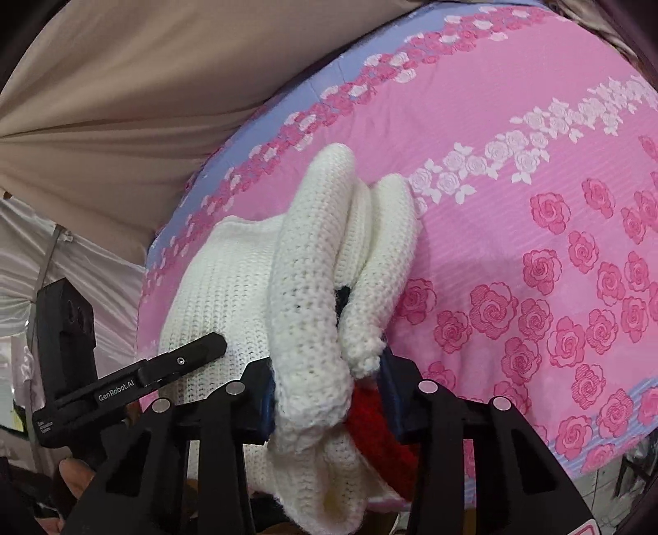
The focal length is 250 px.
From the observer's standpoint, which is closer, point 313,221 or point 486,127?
point 313,221

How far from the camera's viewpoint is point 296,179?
0.326m

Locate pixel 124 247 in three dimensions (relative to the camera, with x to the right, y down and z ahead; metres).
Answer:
(-0.788, -0.107, 0.730)

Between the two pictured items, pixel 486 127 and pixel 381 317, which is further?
pixel 486 127

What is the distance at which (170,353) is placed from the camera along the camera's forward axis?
0.417 ft

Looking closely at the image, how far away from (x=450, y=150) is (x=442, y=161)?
1.7 cm

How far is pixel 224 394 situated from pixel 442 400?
0.072 meters

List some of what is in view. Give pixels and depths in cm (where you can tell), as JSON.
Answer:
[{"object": "beige fabric", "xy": [123, 82]}, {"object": "bedspread", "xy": [535, 206], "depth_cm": 14.4}]

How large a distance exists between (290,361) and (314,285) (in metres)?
0.032

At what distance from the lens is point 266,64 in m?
0.398

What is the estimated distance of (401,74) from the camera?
0.877ft

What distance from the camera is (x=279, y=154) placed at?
0.384 m

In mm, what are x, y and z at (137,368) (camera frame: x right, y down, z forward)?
(-111, 54, 106)

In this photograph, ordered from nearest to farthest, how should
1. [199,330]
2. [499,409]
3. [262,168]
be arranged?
[499,409]
[199,330]
[262,168]

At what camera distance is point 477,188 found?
0.585 feet

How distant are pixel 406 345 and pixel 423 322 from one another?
0.021 meters

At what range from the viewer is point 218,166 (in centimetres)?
55.6

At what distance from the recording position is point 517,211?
0.154 m
